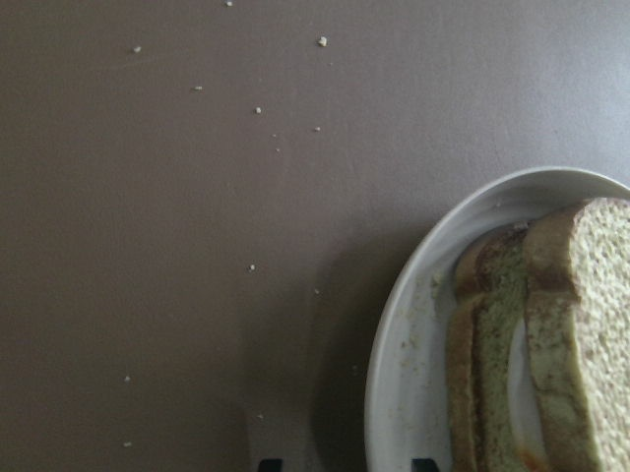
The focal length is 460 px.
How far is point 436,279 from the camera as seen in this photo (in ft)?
0.64

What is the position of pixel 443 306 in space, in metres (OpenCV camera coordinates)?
(0.054, 0.029, 0.195)

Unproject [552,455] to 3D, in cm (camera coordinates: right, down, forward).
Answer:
(7.7, 7.1, 14.9)

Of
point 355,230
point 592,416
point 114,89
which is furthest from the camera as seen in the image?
point 355,230

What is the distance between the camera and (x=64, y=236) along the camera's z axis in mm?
153

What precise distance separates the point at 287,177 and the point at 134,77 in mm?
67

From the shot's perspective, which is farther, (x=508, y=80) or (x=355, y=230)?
(x=508, y=80)

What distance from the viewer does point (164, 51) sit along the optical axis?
6.76 inches

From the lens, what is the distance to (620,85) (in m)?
0.26

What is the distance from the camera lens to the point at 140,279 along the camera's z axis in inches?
6.29

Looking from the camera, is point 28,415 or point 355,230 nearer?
point 28,415

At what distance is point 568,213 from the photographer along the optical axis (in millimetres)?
170

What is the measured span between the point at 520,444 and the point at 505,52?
184 millimetres

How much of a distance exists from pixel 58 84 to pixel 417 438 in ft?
0.61

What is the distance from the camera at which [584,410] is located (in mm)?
142

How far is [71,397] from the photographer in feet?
0.49

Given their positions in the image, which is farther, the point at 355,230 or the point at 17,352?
the point at 355,230

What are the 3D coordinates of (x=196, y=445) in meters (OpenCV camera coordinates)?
(-0.042, 0.073, 0.160)

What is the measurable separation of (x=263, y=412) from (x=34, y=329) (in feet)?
0.27

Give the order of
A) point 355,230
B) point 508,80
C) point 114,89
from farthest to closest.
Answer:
point 508,80
point 355,230
point 114,89

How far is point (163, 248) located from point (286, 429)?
0.265ft

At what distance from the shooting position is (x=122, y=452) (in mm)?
152

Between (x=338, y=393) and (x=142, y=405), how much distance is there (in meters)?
0.07
